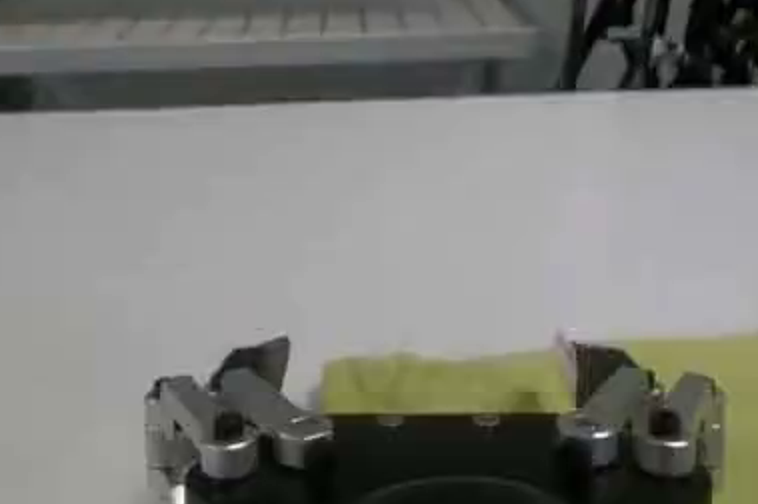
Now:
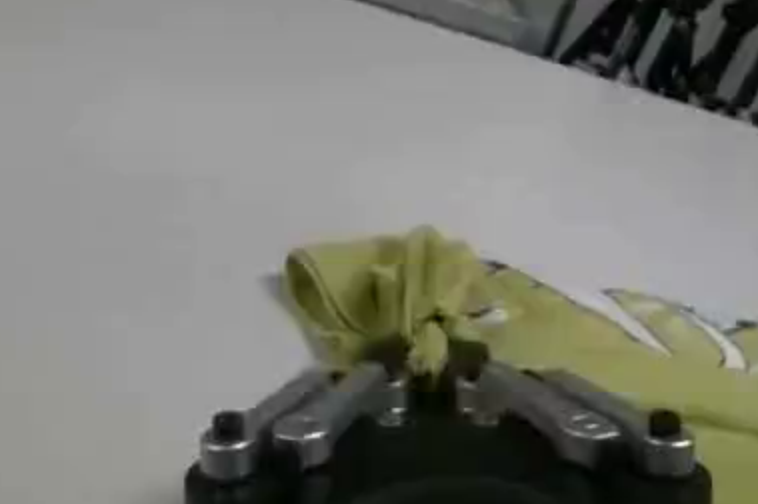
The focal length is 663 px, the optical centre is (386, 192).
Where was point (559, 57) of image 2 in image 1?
[580, 45]
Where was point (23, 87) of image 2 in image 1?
out of view
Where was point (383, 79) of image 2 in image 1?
[409, 225]
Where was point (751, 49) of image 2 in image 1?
out of view
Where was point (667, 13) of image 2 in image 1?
out of view
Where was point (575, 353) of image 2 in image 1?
out of view
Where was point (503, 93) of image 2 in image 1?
[565, 175]
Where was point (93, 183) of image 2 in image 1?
out of view
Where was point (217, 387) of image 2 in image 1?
out of view
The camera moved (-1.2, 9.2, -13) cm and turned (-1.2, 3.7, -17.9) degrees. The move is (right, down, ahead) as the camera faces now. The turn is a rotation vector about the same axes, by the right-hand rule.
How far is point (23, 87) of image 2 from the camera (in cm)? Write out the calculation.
Same point in image 1: out of view, so can't triangulate
Estimated depth ≈ 32.0 cm
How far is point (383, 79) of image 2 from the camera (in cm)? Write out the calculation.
Same point in image 1: (409, 225)
Lens distortion: small
With the camera's turn undone = (409, 225) rotated by (1.2, -3.7, 17.9) degrees = (358, 210)
Parallax in y = 210 - 79 = 131 px
Pixels from centre = 210 - 192 = 18 px
Depth = (focal length * move down - pixels from centre * move ahead) / parallax = (663 * 9.2 - 18 * (-13)) / 131 = (6099.6 - (-234)) / 131 = 6333.6 / 131 = 48.3 cm
